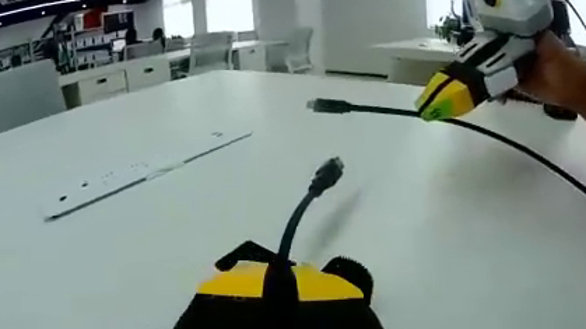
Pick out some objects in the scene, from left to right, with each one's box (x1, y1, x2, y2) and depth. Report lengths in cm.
- white power strip: [42, 130, 252, 220], 27.3 cm
- white cabinet: [77, 70, 127, 105], 201.0 cm
- white cabinet: [124, 56, 171, 91], 225.1 cm
- office chair: [124, 41, 164, 60], 365.6 cm
- office chair: [178, 32, 232, 77], 253.7 cm
- white cabinet: [235, 45, 267, 71], 308.1 cm
- office chair: [285, 27, 313, 73], 367.2 cm
- white desk: [372, 38, 459, 85], 218.5 cm

